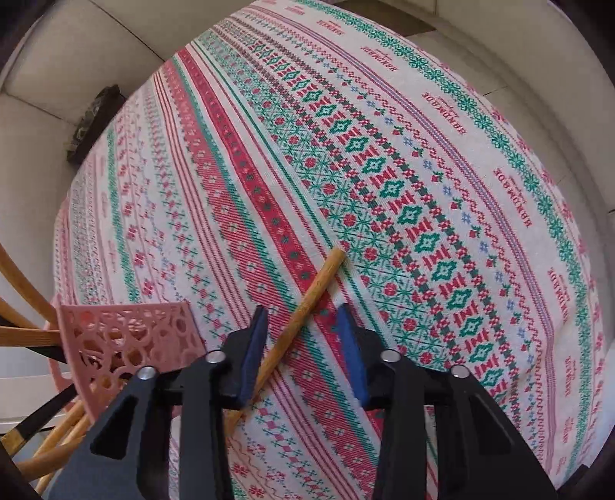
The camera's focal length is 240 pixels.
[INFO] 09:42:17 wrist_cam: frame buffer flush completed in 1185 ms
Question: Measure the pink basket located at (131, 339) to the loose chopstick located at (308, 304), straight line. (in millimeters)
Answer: 100 millimetres

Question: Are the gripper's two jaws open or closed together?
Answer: The gripper's two jaws are open, with a gap between them.

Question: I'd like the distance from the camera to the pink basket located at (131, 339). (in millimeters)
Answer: 96 millimetres

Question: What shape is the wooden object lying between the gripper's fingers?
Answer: It is a long, thin, straight stick.

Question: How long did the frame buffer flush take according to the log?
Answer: The frame buffer flush took 1185 ms.

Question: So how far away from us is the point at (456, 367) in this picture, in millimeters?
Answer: 65 millimetres

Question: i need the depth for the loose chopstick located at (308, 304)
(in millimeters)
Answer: 123 millimetres

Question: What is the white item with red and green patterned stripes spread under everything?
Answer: A patterned tablecloth

